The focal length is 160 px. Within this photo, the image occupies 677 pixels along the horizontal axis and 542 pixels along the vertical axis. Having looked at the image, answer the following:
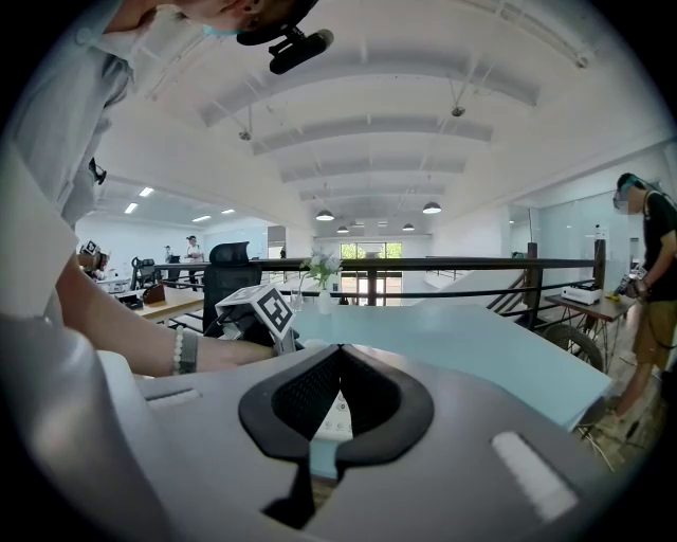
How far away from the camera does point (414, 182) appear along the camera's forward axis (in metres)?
4.54

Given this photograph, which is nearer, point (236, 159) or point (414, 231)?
point (236, 159)

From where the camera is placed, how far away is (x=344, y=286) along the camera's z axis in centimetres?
818.2

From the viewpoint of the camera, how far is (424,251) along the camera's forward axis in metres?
6.47

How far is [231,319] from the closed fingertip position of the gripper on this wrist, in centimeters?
17.1

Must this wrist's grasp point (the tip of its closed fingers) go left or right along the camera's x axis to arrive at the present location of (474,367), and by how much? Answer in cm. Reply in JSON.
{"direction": "right", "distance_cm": 35.9}

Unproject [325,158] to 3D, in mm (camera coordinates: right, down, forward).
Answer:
(-414, -2940, 3809)

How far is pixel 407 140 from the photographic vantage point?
9.775ft

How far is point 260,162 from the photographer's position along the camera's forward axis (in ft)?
11.70

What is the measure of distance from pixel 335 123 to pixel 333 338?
152.43 inches

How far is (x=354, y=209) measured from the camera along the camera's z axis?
6361 mm

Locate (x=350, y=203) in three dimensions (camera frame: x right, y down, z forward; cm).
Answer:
(38.9, -244.7, 590.6)

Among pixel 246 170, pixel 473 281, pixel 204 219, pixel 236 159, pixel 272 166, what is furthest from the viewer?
pixel 204 219

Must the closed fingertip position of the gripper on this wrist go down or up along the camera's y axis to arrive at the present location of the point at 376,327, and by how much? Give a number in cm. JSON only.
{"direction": "down", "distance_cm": 19.1}

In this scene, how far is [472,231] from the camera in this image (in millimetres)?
3776

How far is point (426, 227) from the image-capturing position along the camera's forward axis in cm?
634.4

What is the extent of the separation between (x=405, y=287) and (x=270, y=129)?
21.568 feet

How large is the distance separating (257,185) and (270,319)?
4.75m

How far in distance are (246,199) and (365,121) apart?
3329 mm

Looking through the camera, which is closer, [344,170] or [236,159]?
[236,159]

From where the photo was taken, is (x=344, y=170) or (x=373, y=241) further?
(x=373, y=241)

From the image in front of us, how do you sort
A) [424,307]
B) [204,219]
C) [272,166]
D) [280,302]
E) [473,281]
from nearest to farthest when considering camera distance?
1. [280,302]
2. [424,307]
3. [473,281]
4. [272,166]
5. [204,219]

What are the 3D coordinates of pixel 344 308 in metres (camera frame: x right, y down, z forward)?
(0.021, 0.230, 0.862)

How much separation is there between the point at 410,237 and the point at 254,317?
7.40m

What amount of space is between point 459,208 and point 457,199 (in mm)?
298

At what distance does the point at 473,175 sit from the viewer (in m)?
3.20

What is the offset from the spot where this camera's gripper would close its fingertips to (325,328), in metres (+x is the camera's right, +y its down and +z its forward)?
(-0.055, 0.196, 0.510)
